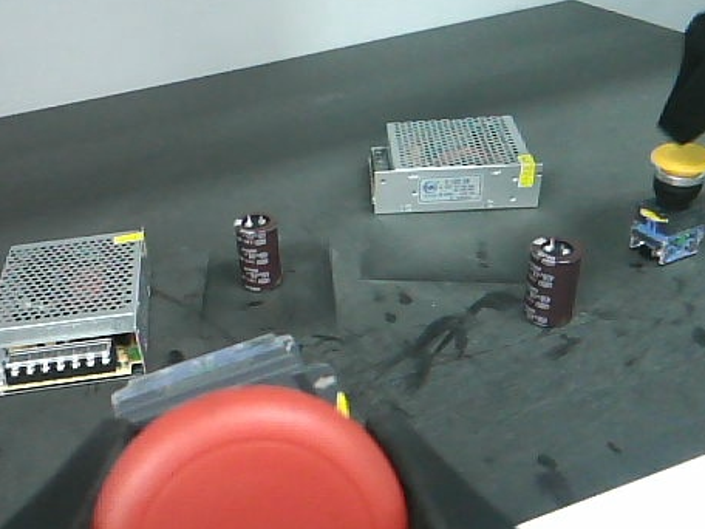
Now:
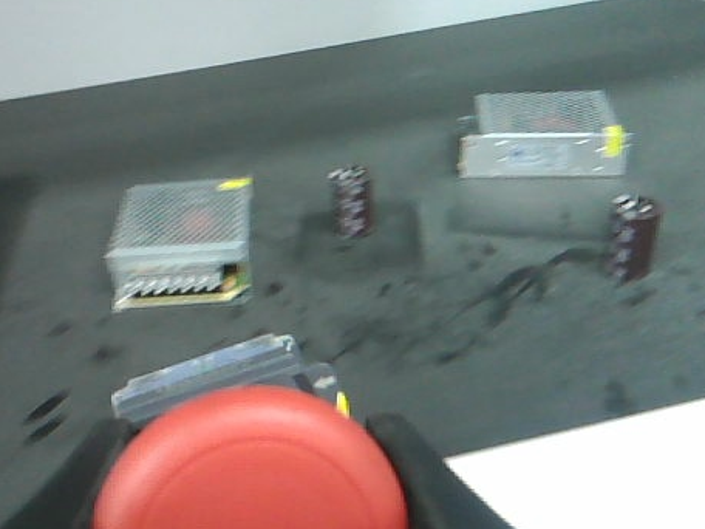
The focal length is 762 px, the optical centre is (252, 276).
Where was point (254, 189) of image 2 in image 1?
[148, 244]
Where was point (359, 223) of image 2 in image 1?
[265, 276]
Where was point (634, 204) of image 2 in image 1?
[553, 248]
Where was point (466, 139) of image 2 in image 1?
[376, 174]
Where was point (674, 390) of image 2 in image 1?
[610, 460]
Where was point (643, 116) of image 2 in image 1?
[555, 141]
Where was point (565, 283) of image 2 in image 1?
[486, 334]
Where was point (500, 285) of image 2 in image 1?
[419, 340]
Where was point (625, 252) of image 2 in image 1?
[546, 299]
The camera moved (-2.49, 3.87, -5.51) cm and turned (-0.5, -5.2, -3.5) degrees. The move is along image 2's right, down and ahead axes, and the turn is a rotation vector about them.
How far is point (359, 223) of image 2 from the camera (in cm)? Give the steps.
Same point in image 1: (265, 276)
Lens distortion: small
With the camera's turn undone = (265, 276) rotated by (0.5, 5.2, 3.5) degrees = (335, 272)
Parallax in y = 272 - 223 = 49 px
Pixels from centre = 272 - 276 = -4 px
Depth = (focal length * move down - pixels from centre * move ahead) / parallax = (762 * 3.87 - (-4) * (-5.51)) / 49 = (2948.94 - 22.04) / 49 = 2926.9 / 49 = 59.7 cm
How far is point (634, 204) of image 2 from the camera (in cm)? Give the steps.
Same point in image 1: (553, 248)
Lens distortion: small
With the camera's turn undone = (553, 248) rotated by (0.5, 5.2, 3.5) degrees = (638, 261)
Parallax in y = 261 - 204 = 57 px
Pixels from centre = 261 - 276 = -15 px
Depth = (focal length * move down - pixels from centre * move ahead) / parallax = (762 * 3.87 - (-15) * (-5.51)) / 57 = (2948.94 - 82.65) / 57 = 2866.29 / 57 = 50.3 cm
